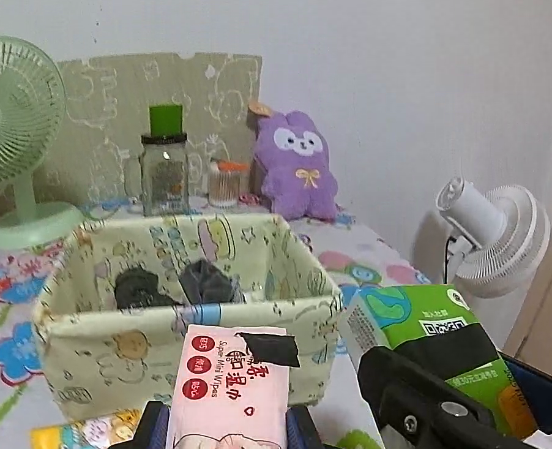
point (5, 326) observed depth - 31 cm
point (120, 29) distance from viewpoint - 58 cm
more distant: point (374, 301) or point (483, 94) - point (483, 94)
point (324, 72) ↔ point (483, 94) distance - 48 cm
point (432, 129) depth value - 86 cm
distance camera to point (324, 72) - 73 cm
measured depth of point (527, 267) - 68 cm
3D distance between point (527, 267) and point (432, 129) - 39 cm
